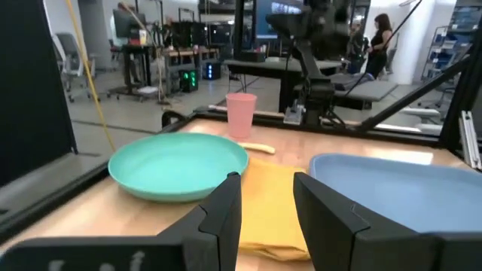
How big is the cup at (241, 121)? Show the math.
Actual span: about 11.8 cm
Edges: (241, 93), (241, 138)
Apparent span = 138 - 93 = 45 px
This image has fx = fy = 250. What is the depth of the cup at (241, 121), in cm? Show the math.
Distance = focal length * actual span / apparent span = 250 * 11.8 / 45 = 65.6 cm
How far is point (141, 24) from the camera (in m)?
3.869
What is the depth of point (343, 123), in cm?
72.4
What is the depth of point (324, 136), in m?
0.696
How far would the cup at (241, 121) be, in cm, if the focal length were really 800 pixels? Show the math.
Distance = focal length * actual span / apparent span = 800 * 11.8 / 45 = 209.8 cm
